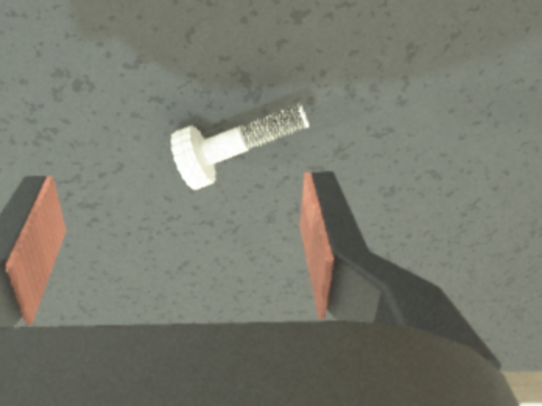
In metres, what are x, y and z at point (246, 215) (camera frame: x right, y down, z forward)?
(-0.013, 0.006, 0.253)

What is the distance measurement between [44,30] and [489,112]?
0.590ft

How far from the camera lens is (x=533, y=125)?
0.235 metres

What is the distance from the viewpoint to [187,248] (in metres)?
0.266

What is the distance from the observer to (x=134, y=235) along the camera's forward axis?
25.2 cm

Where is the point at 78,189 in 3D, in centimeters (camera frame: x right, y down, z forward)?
(-8.5, -0.6, 22.2)

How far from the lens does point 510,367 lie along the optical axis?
452 mm

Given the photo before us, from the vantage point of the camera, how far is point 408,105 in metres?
0.214

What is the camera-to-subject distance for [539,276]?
1.116ft

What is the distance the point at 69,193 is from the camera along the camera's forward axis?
0.223 metres

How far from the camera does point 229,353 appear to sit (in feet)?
0.191

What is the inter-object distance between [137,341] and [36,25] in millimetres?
142
